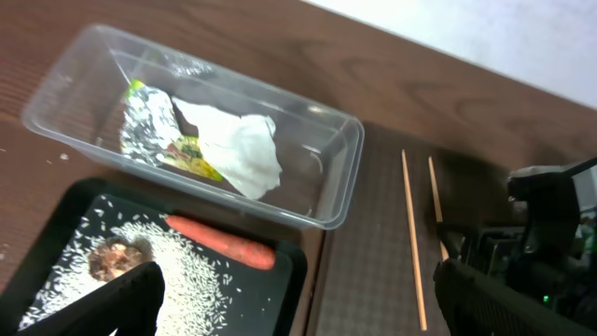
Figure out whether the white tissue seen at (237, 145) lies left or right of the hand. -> left
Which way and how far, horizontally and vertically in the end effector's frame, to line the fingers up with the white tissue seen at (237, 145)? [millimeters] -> 79 millimeters left / 70 millimeters down
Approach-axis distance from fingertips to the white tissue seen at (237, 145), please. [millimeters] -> 284 millimeters
